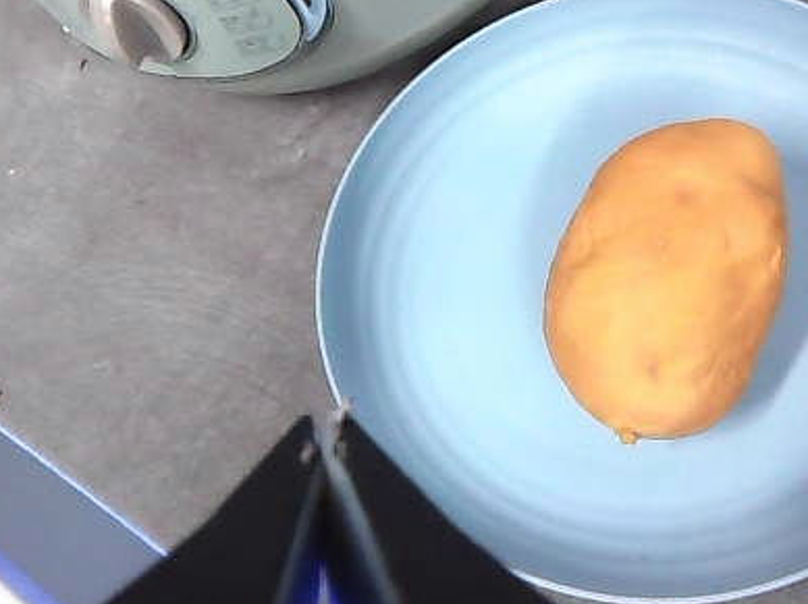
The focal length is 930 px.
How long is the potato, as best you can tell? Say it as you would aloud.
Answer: Four inches
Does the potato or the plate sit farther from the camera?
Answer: The plate
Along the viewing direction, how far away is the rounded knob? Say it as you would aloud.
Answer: Twelve inches
